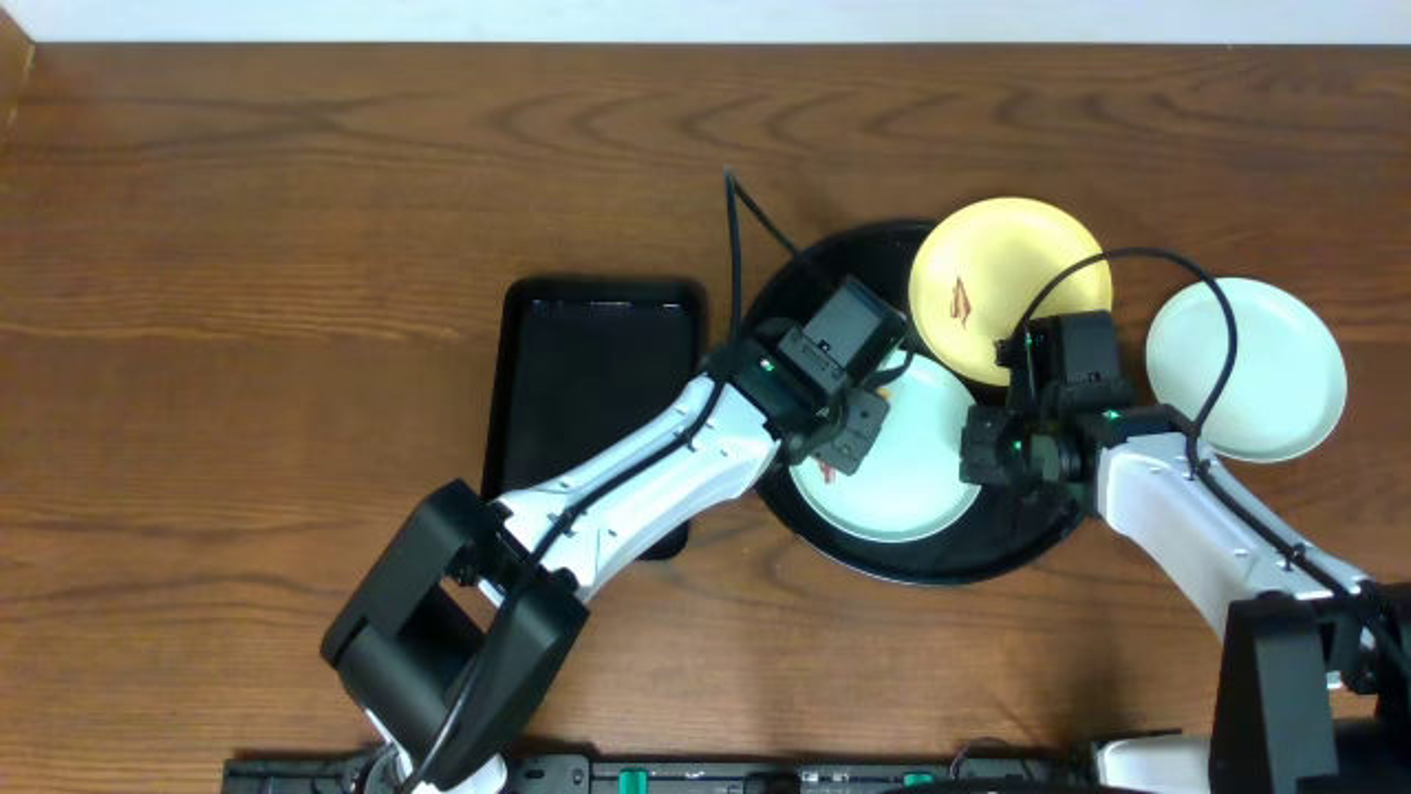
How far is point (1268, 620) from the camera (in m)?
0.442
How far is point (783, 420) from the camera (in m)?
0.588
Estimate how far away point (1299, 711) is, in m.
0.435
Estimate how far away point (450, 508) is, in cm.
45.9
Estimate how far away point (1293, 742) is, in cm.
43.4
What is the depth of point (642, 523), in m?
0.504
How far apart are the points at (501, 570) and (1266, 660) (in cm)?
34.4
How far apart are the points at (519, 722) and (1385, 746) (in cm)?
39.8
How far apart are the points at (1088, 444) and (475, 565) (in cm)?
38.9
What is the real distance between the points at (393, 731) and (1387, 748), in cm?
44.9
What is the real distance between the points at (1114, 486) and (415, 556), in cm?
41.3
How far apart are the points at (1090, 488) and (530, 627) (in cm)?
38.5
